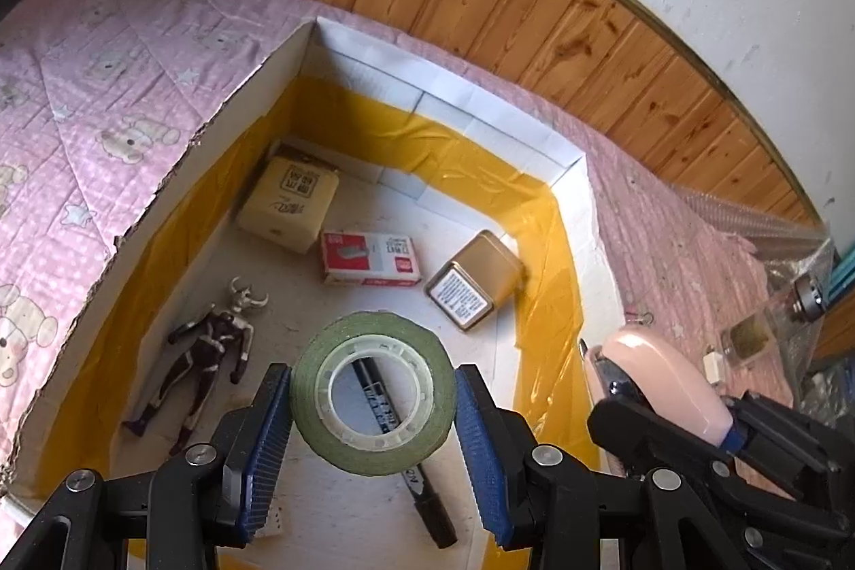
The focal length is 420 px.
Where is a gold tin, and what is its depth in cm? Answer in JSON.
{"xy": [475, 281], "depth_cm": 27.2}
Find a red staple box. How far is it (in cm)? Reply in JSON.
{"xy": [368, 258], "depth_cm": 28.9}
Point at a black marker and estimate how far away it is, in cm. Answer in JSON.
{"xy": [423, 488], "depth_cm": 22.1}
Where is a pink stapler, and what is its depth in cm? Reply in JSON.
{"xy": [657, 379], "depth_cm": 10.7}
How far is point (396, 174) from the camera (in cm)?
33.9
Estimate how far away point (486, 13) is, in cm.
50.0
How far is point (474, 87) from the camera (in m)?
0.262
